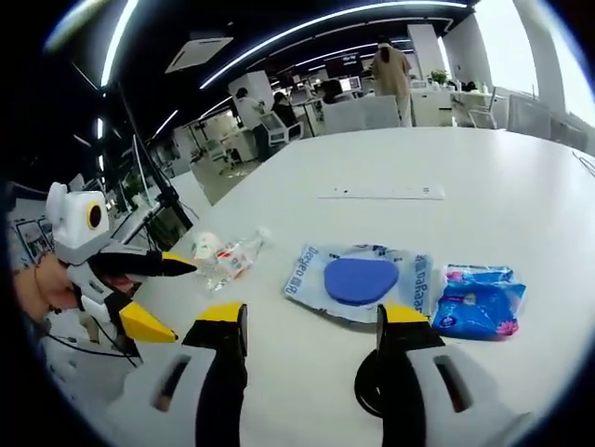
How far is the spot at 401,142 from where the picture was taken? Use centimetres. 64.7cm.
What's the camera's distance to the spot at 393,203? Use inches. 15.4in.
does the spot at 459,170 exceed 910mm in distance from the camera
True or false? False.
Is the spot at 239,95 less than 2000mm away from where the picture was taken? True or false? False.
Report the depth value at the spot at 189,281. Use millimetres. 387mm.
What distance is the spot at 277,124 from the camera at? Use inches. 107.6in.
